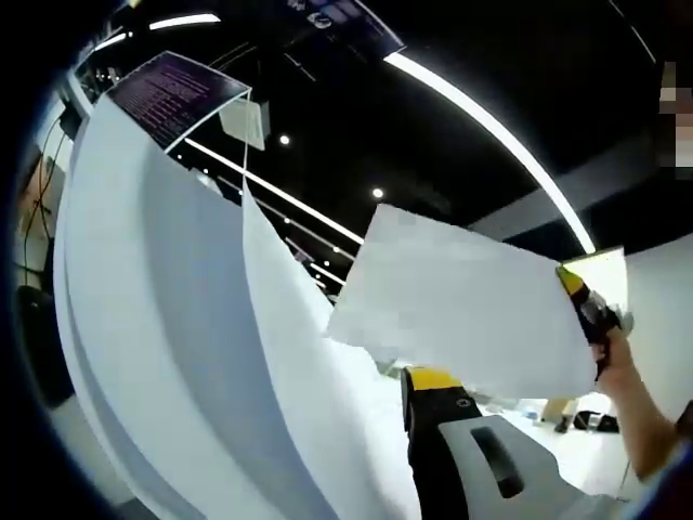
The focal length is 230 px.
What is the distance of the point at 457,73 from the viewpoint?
3.958 feet
